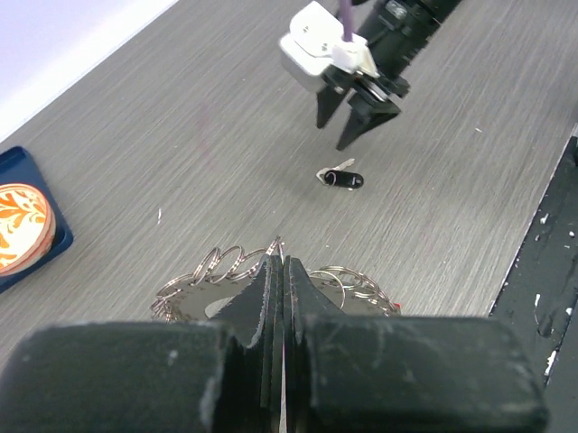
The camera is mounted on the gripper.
Comparing the spot at pixel (556, 303) and the spot at pixel (503, 353), the more distant object is the spot at pixel (556, 303).
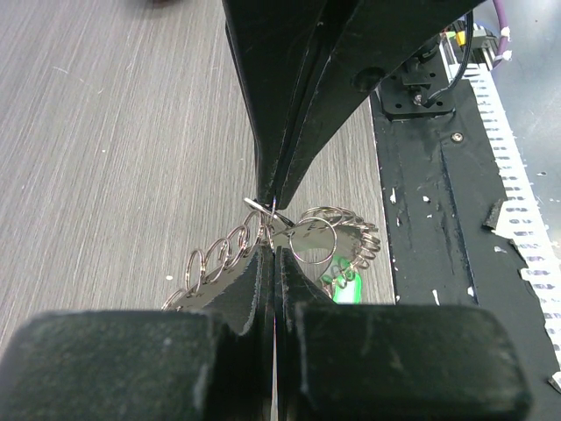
Comparing the spot at pixel (203, 147) and the spot at pixel (436, 225), the more distant object is the spot at pixel (203, 147).
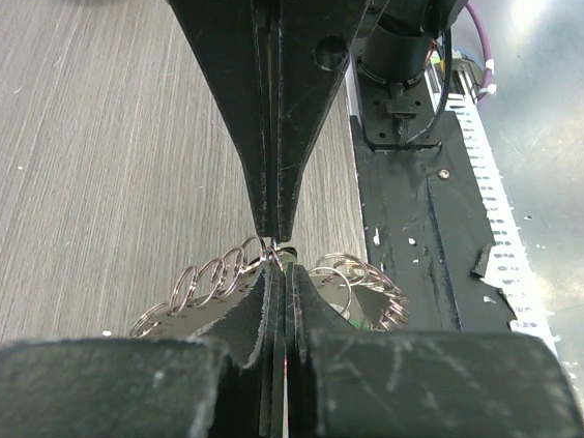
Comparing the spot at pixel (303, 30) and the spot at pixel (473, 265), the more distant object is the spot at pixel (473, 265).
